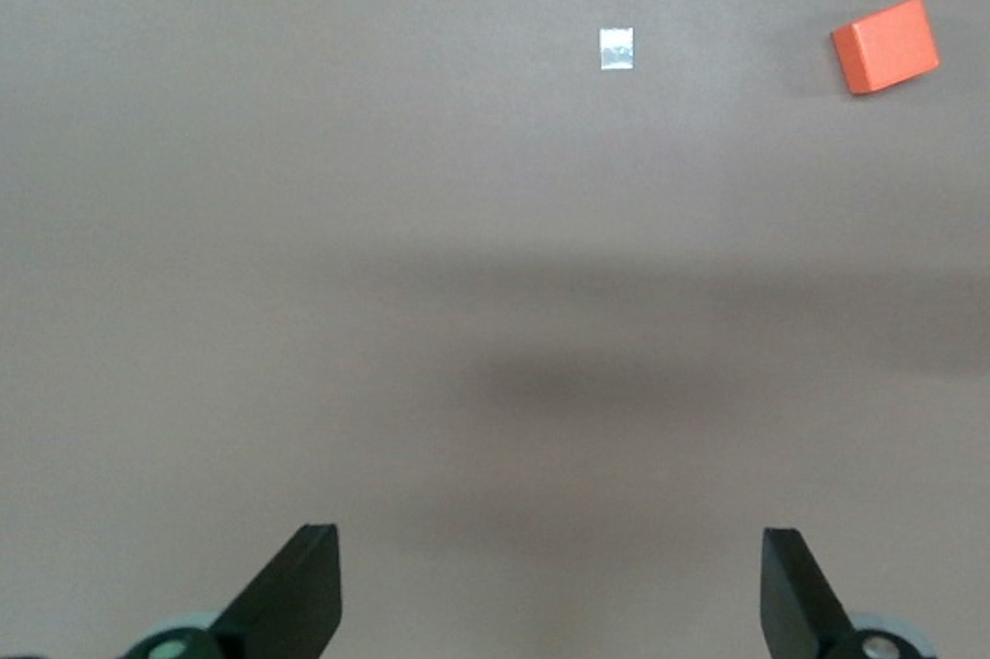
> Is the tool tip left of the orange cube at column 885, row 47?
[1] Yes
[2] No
[1]
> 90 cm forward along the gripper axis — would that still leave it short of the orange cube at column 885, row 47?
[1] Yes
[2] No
[2]
